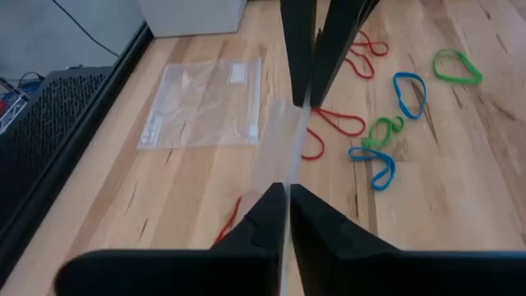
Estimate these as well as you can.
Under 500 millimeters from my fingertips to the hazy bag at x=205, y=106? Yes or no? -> yes
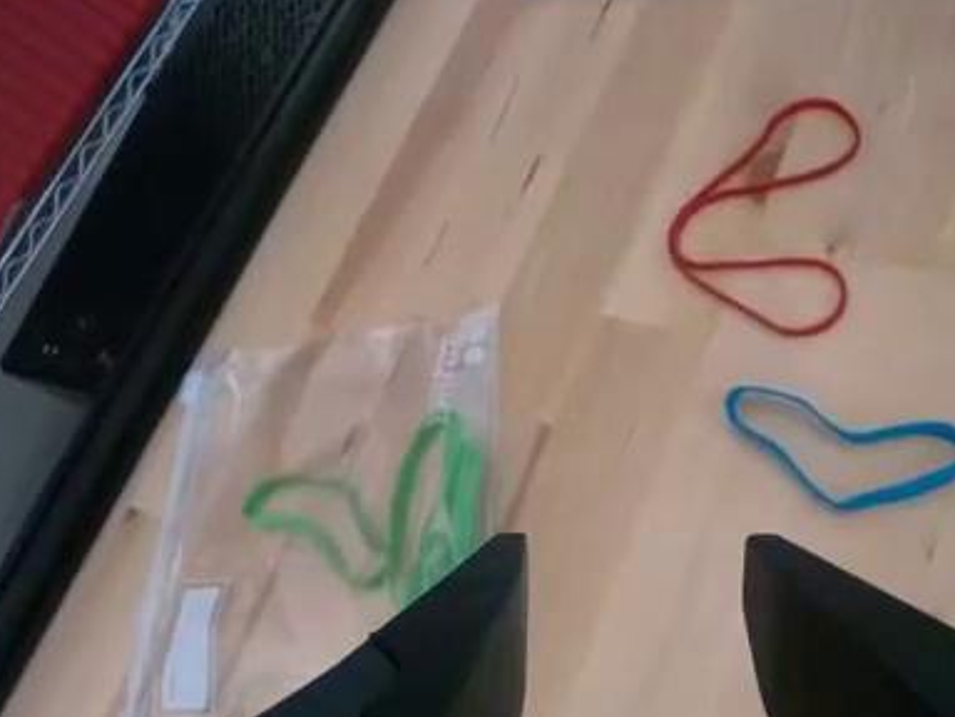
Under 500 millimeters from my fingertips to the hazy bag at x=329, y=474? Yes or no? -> yes
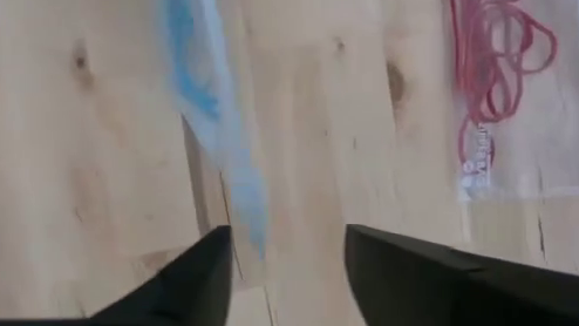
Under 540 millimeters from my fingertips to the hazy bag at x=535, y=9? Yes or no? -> yes
